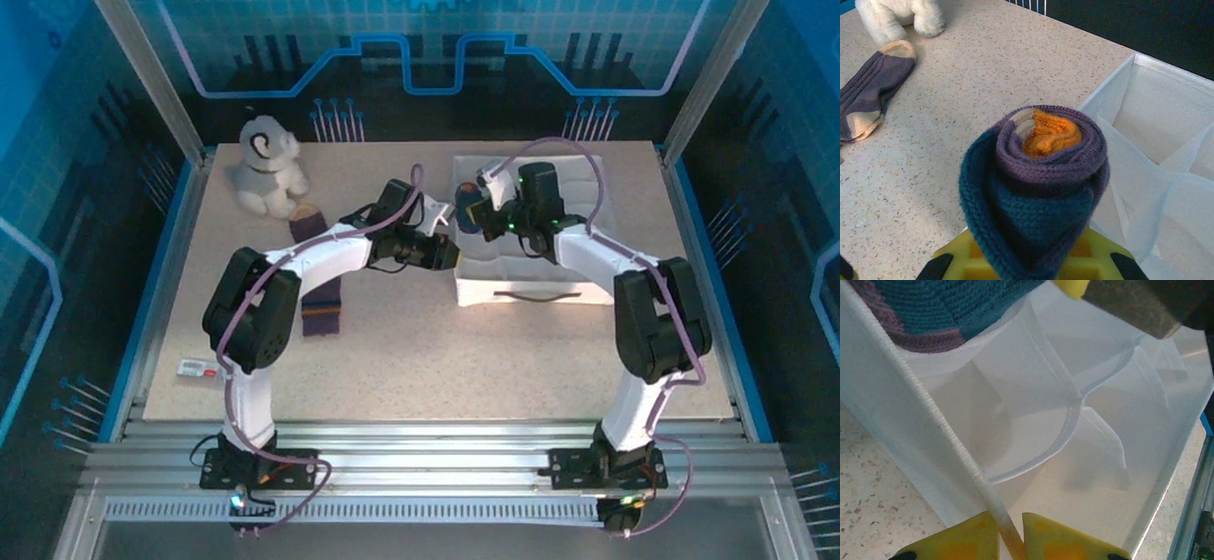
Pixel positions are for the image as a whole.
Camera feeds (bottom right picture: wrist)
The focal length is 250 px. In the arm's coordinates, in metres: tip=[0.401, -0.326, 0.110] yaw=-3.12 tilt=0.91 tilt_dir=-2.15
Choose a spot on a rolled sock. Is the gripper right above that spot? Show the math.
Rolled sock: at (930, 312)
Where the gripper would land: (929, 512)
Offset right in the picture ≈ -0.041 m
Offset up in the picture ≈ 0.061 m
Picture right, in the arm's axes = (cos(yaw), sin(yaw)) = (cos(-3.12), sin(-3.12)) = (-1.000, -0.022)
Picture up, in the arm's axes = (-sin(yaw), cos(yaw)) = (0.022, -1.000)
Move = offset right × picture right + offset up × picture up = -0.041 × (-1.000, -0.022) + 0.061 × (0.022, -1.000) = (0.042, -0.060) m
New position = tip + move = (0.401, -0.326) + (0.042, -0.060) = (0.443, -0.386) m
Distance to move = √(0.042² + (-0.060)²) = 0.073 m
Lined up (within 0.02 m)? 0.073 ≥ 0.02, so no
